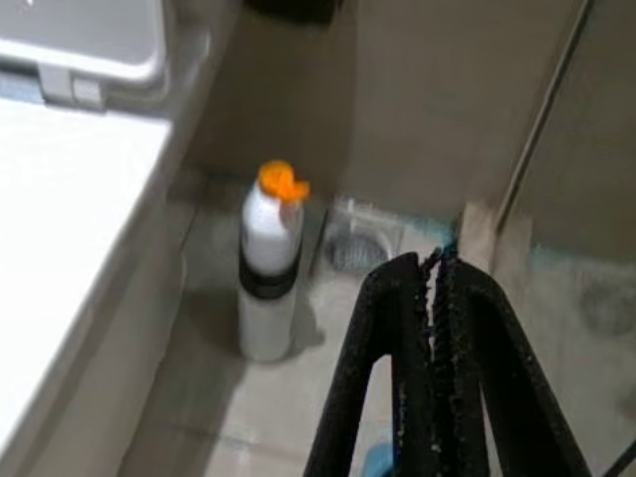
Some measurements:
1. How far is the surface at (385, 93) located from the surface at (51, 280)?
Roughly 52.2 centimeters.
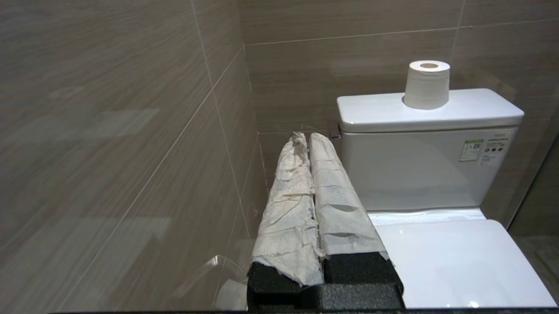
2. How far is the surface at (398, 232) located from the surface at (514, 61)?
Roughly 59.3 centimeters.
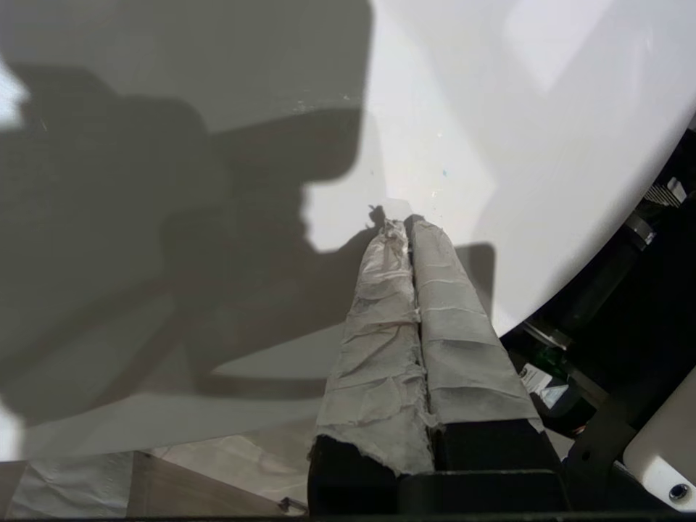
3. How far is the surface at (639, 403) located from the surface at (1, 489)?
Roughly 60.0 centimeters.
